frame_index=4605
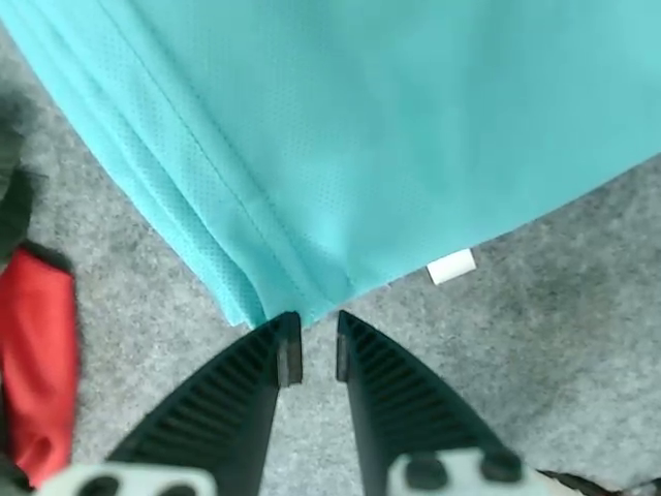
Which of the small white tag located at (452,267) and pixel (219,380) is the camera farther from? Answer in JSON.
{"estimate": "small white tag located at (452,267)"}
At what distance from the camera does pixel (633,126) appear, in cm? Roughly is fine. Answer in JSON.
{"estimate_cm": 13}
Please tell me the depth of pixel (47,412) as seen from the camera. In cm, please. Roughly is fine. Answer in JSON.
{"estimate_cm": 13}
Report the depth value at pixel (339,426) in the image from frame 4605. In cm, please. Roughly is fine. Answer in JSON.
{"estimate_cm": 17}
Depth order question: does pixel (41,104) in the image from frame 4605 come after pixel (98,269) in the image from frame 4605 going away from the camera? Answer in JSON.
{"estimate": false}
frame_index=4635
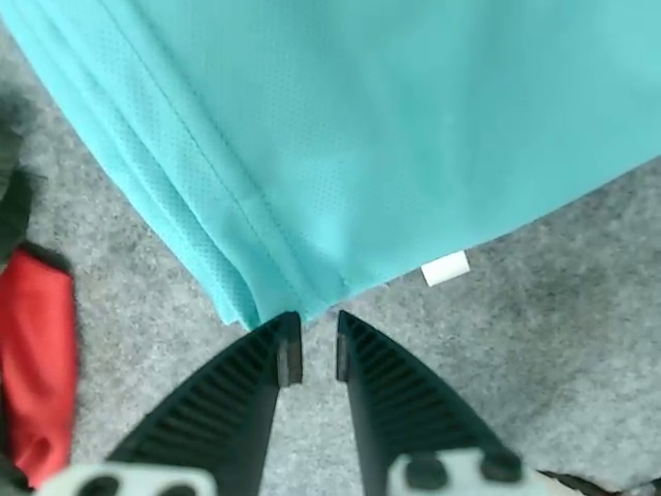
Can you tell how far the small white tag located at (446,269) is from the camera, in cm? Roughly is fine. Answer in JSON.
{"estimate_cm": 15}
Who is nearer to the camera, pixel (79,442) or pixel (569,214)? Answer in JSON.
{"estimate": "pixel (569,214)"}
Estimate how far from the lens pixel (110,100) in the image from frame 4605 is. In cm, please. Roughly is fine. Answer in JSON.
{"estimate_cm": 12}
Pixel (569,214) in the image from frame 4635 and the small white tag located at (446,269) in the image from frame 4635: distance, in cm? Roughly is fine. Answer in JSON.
{"estimate_cm": 4}
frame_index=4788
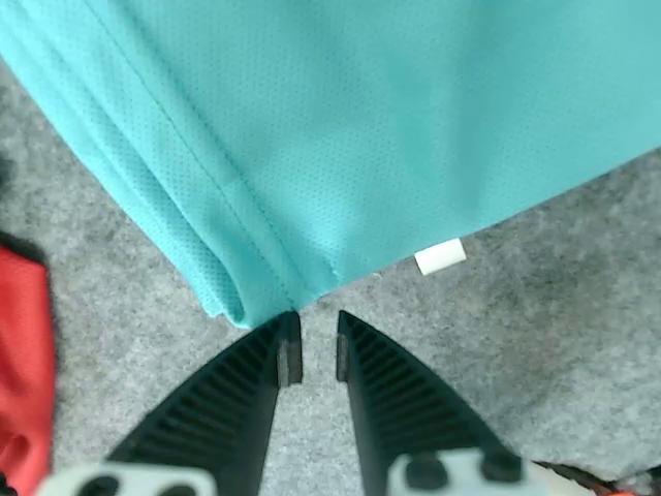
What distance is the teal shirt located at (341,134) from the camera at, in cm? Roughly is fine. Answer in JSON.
{"estimate_cm": 12}
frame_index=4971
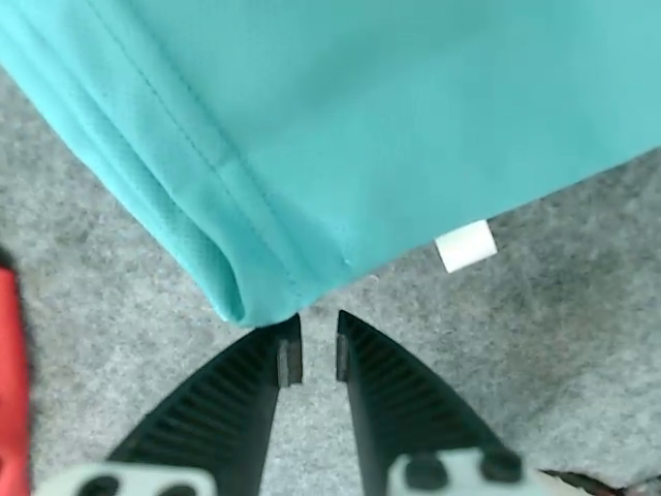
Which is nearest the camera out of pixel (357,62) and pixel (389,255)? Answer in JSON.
{"estimate": "pixel (357,62)"}
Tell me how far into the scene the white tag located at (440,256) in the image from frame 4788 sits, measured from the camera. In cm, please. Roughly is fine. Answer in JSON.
{"estimate_cm": 14}
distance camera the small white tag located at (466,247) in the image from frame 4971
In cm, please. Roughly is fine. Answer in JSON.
{"estimate_cm": 13}
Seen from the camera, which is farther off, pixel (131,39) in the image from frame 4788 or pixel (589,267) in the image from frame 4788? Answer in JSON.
{"estimate": "pixel (589,267) in the image from frame 4788"}
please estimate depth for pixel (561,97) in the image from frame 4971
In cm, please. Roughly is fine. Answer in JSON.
{"estimate_cm": 11}
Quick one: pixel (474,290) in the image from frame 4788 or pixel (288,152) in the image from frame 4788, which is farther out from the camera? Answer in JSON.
{"estimate": "pixel (474,290) in the image from frame 4788"}
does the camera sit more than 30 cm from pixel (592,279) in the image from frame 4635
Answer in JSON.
{"estimate": false}
